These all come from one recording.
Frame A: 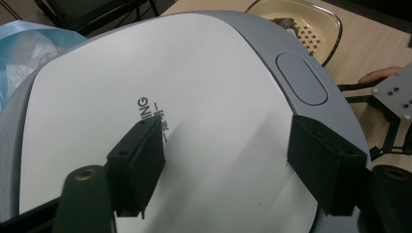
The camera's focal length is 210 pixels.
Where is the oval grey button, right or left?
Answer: right
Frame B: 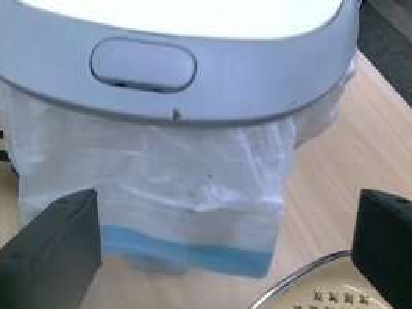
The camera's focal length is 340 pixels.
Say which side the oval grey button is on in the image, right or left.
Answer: left
